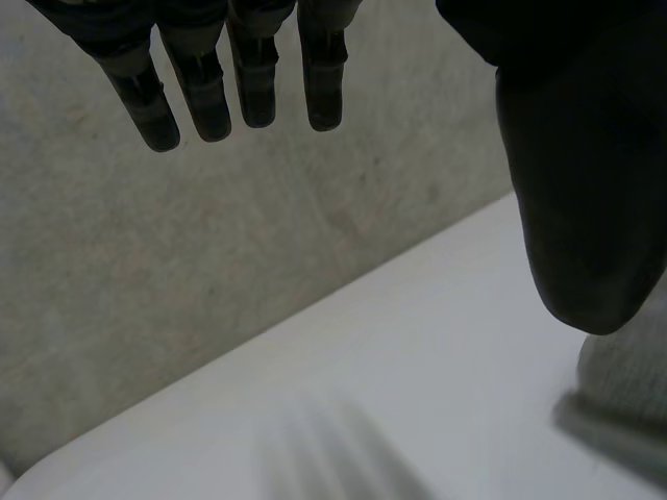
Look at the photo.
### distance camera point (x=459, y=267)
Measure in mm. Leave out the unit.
557

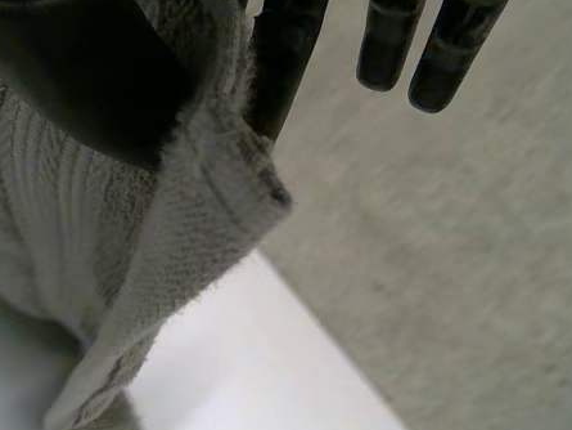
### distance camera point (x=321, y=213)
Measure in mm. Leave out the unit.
749

